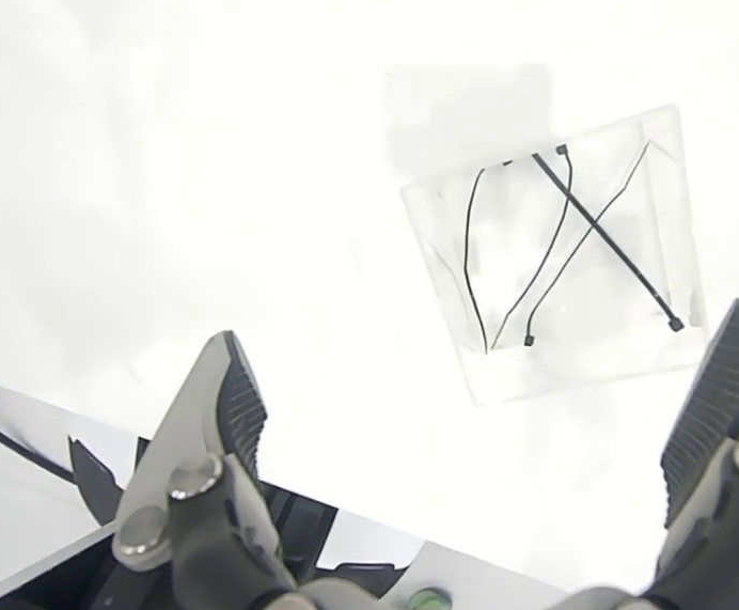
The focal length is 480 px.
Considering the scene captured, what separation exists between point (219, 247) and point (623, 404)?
21.2cm

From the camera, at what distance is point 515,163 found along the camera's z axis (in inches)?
7.46

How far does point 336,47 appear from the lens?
0.196 metres

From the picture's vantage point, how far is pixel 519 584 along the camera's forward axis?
1.190 m

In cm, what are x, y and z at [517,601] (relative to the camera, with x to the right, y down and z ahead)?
(40.0, 79.0, 121.1)

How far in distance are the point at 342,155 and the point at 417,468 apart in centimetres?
17.0

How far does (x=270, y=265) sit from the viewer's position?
9.67 inches

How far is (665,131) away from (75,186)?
10.57 inches

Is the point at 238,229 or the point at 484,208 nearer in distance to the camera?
the point at 484,208

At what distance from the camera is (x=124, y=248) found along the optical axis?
0.877 feet

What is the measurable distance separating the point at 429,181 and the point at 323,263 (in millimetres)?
66

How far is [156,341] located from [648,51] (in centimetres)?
27.3

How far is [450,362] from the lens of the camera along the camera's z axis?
0.235m

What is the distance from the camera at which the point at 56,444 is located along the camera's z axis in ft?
4.747

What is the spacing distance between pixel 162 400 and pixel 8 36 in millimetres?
182

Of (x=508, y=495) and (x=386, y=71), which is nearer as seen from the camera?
(x=386, y=71)

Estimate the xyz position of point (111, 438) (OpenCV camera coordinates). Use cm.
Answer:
(-36.8, 19.9, 81.1)

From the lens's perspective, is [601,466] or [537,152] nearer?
[537,152]

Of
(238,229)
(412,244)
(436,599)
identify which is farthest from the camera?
(436,599)

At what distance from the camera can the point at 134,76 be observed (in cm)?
22.9

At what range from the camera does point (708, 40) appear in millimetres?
150

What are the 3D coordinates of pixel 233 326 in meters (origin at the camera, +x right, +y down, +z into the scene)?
(-0.066, 0.011, 0.267)

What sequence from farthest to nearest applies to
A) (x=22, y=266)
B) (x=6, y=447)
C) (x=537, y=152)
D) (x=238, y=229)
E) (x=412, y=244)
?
(x=6, y=447) → (x=22, y=266) → (x=238, y=229) → (x=412, y=244) → (x=537, y=152)
